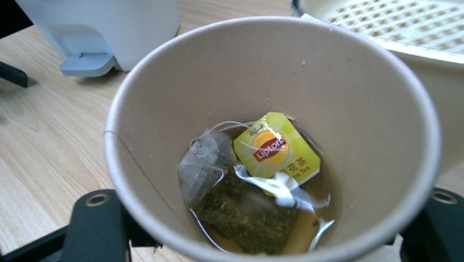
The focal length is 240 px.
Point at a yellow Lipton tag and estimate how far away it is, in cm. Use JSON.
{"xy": [271, 147], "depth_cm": 13.7}
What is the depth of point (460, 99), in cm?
10.5
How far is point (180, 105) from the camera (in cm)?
11.0
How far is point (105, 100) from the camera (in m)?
0.302
